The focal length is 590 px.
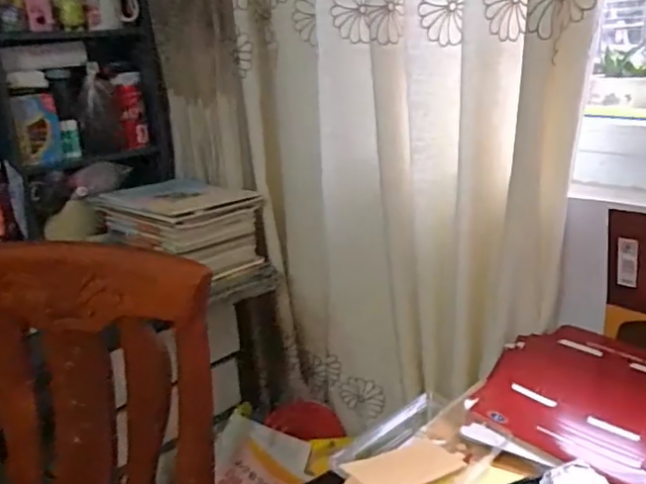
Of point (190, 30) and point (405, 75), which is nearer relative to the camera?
point (405, 75)

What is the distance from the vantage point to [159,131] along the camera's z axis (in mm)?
1417

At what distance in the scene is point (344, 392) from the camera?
1.342 m

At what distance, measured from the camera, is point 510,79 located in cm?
83.3

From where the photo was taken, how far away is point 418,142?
94.3 cm

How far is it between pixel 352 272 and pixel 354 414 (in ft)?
1.310

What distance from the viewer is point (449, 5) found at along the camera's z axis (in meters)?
0.862

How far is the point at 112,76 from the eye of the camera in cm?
132.2

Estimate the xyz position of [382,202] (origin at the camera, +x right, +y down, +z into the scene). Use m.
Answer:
(0.105, -0.069, 1.013)

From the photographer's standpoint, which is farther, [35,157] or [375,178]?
[35,157]

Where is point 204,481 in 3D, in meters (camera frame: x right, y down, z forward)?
(-0.160, 0.327, 0.833)

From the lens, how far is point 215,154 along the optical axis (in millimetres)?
1339

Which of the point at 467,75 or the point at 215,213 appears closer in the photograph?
the point at 467,75

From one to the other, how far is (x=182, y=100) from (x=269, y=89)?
22.2cm

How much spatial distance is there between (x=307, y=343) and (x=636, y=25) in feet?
3.396

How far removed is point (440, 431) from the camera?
713 millimetres

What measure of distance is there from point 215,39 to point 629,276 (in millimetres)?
920

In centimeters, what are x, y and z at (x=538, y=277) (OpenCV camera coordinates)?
(31.9, 5.2, 85.9)

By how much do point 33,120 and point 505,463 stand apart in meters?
1.077

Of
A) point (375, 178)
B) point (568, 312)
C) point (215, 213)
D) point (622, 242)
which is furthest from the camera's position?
point (215, 213)

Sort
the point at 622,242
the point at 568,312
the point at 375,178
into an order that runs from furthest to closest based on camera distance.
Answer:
the point at 375,178, the point at 568,312, the point at 622,242

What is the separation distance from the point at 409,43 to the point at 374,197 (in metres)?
0.268

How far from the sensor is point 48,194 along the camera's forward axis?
1.241 m
